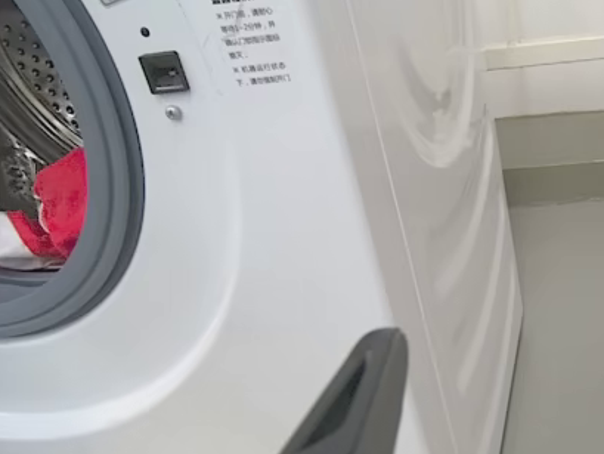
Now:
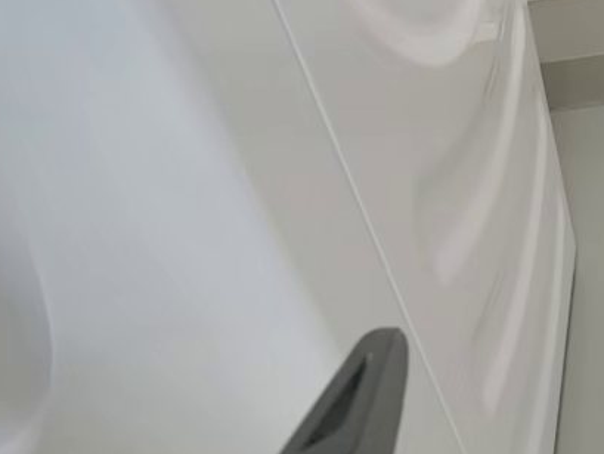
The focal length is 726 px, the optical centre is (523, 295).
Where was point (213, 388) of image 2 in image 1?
[314, 333]
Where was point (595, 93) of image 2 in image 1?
[544, 196]
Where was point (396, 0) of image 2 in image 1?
[423, 127]
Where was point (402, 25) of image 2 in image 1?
[426, 141]
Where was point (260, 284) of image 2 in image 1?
[358, 268]
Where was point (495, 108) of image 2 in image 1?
[472, 196]
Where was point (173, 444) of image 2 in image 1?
[277, 373]
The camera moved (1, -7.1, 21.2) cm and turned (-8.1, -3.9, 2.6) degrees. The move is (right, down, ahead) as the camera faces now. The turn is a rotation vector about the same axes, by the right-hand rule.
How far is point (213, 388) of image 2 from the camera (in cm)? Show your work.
Same point in image 1: (314, 333)
Lens distortion: small
Corrected for the turn = (314, 333) rotated by (8.1, 3.9, -2.6) degrees = (366, 239)
Disparity in x = 366 - 213 = 153 px
Pixels from centre = 366 - 523 = -157 px
Depth = (focal length * move right - pixels from centre * move ahead) / disparity = (726 * 1 - (-157) * 21.2) / 153 = (726 - (-3328.4)) / 153 = 4054.4 / 153 = 26.5 cm
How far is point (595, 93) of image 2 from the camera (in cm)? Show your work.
Same point in image 1: (544, 196)
Lens distortion: small
Corrected for the turn = (544, 196) rotated by (8.1, 3.9, -2.6) degrees = (588, 86)
Disparity in x = 588 - 595 = -7 px, too small to triangulate
Depth by eye ≈ 105.2 cm
